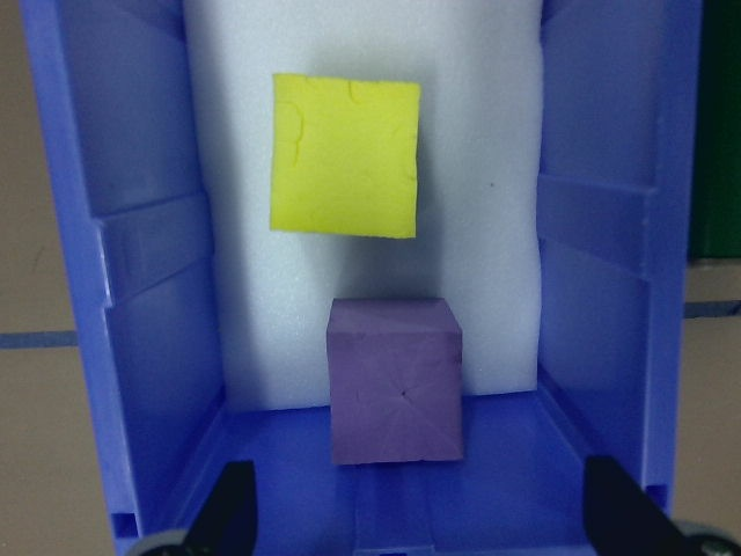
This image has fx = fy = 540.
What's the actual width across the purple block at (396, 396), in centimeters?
5.6 cm, roughly.
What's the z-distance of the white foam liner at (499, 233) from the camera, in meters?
0.280 m or so.
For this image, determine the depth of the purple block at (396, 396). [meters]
The camera is 0.231 m from the purple block at (396, 396).
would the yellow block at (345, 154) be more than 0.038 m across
Yes
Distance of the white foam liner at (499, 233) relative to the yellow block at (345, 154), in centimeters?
My estimate is 10.1 cm.
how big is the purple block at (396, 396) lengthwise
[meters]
It's 0.080 m long.
